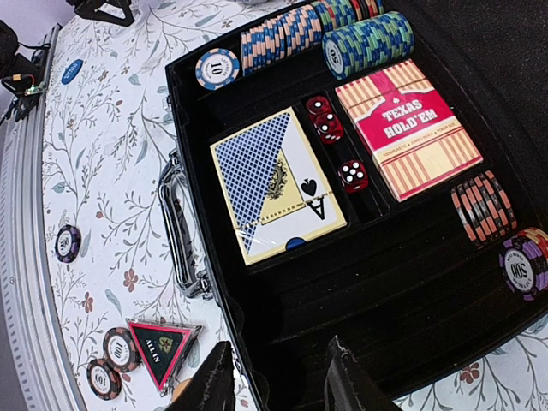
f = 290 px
am i right that the point at (279, 321) is further from camera than the point at (112, 78)
Return a boolean.
Answer: false
which is deeper the point at (163, 110) or the point at (39, 120)
Answer: the point at (39, 120)
Depth check: which is nearer the camera, the point at (305, 362) or the point at (80, 163)?
Answer: the point at (305, 362)
What is the depth value of the point at (193, 363)? Use meters. No need to be exact.
Answer: approximately 0.19 metres
Q: distance between the point at (193, 363) and the point at (279, 321)? Use meters. No need to be exact.
Answer: approximately 0.08 metres
Determine the distance from the point at (39, 120) to the point at (305, 362). Use meters. No need to be exact.
Answer: approximately 0.49 metres
